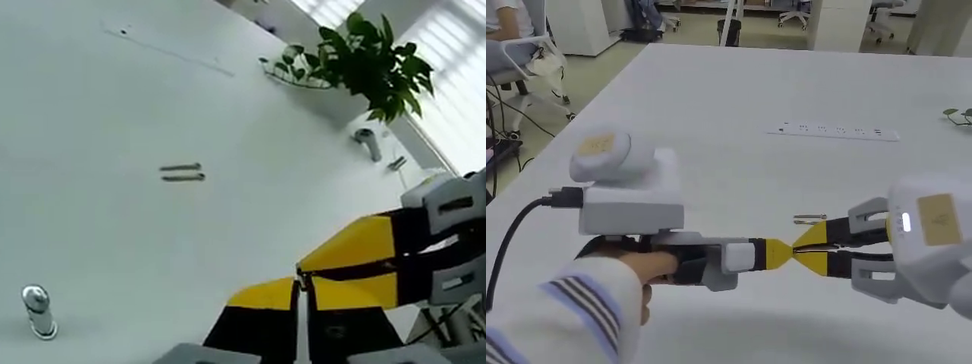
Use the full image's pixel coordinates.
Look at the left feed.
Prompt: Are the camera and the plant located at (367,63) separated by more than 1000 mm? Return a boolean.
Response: false

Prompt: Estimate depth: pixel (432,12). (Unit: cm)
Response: Estimated at 190.2 cm.

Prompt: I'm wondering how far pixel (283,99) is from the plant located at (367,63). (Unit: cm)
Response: Somewhere around 28.7 cm.

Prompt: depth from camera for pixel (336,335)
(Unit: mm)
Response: It's about 70 mm away.

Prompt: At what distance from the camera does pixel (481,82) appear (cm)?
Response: It's roughly 164.4 cm from the lens.

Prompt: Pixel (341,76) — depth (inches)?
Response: 28.2 in or so.

